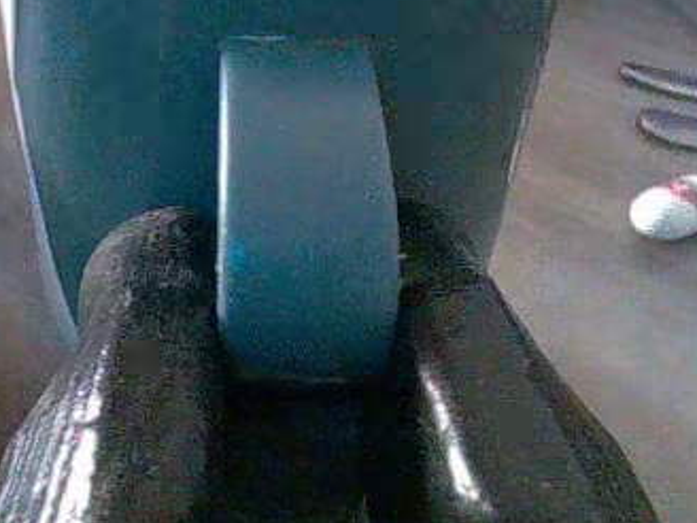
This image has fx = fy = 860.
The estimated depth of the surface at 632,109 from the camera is 24.7 cm.
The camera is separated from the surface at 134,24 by 8.1 cm.
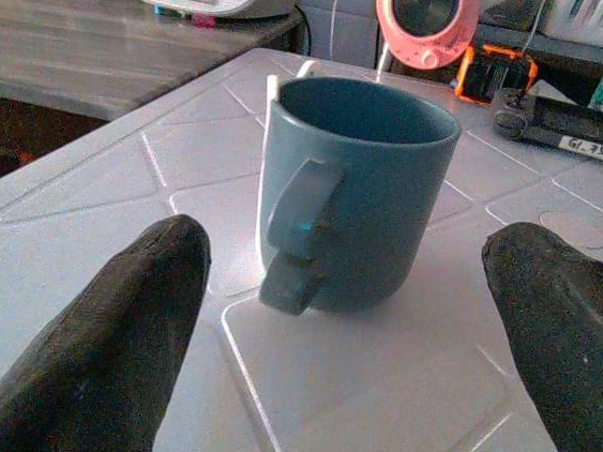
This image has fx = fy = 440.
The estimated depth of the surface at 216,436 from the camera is 14.1 cm.
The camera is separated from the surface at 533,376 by 8.1 cm.
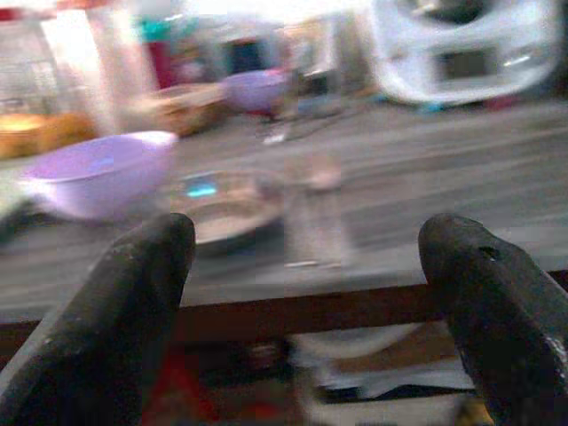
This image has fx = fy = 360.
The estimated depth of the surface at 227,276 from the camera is 26.3 cm.
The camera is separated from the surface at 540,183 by 31.5 cm.
